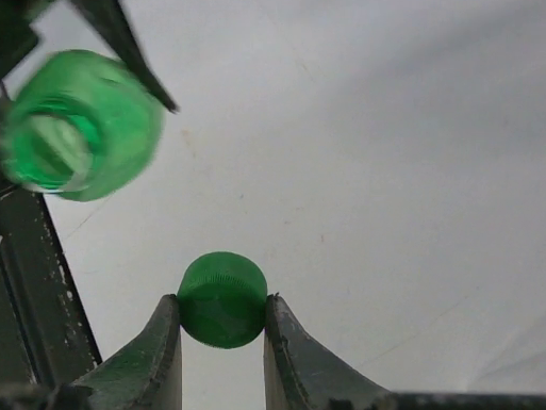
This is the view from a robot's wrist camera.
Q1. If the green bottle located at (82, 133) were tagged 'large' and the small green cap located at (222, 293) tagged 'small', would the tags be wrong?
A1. No.

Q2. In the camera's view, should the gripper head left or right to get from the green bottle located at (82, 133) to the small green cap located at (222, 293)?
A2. Right.

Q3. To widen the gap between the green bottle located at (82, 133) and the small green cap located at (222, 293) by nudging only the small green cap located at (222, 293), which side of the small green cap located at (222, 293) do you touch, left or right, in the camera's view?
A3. Left.

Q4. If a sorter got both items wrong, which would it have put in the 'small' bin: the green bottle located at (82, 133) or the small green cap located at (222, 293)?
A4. The green bottle.

